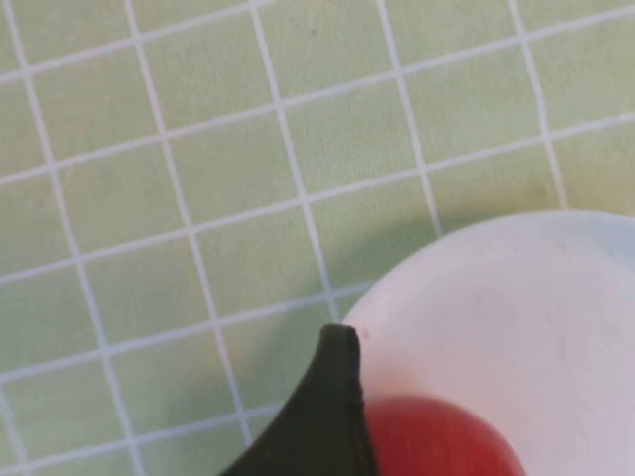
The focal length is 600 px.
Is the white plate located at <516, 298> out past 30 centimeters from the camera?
No.
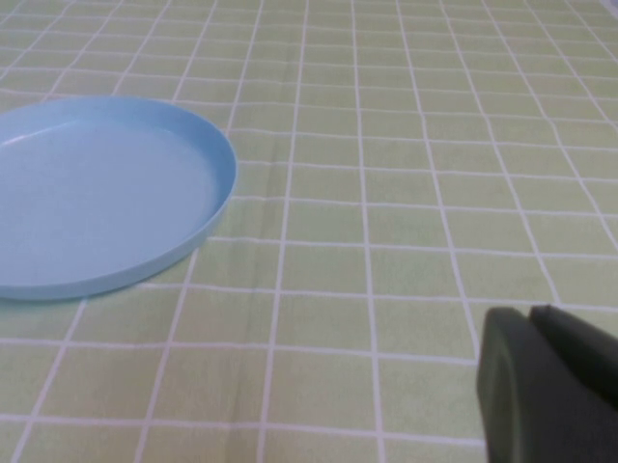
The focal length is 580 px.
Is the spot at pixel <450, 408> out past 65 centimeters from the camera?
No.
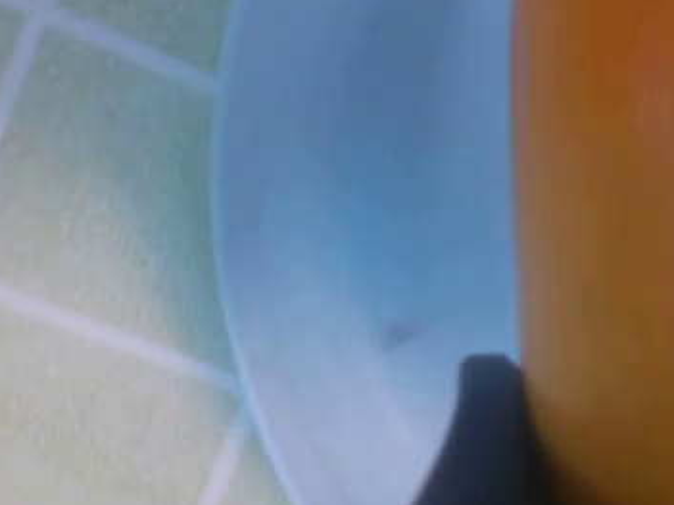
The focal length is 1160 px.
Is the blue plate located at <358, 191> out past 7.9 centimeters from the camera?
Yes.
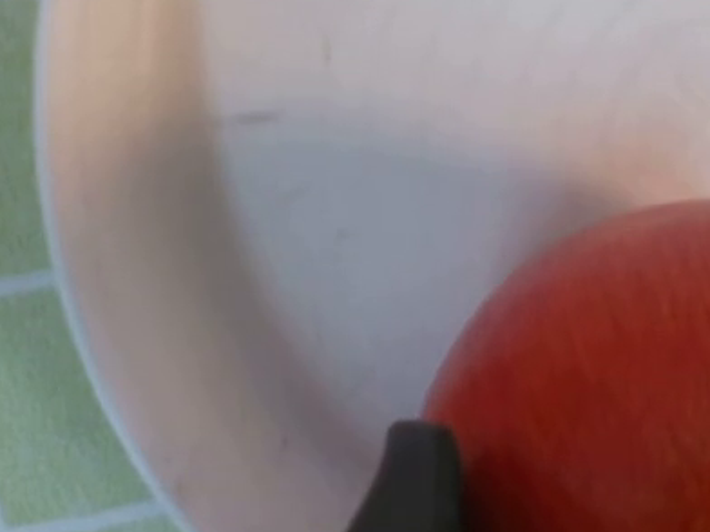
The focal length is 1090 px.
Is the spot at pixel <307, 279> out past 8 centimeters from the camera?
Yes.
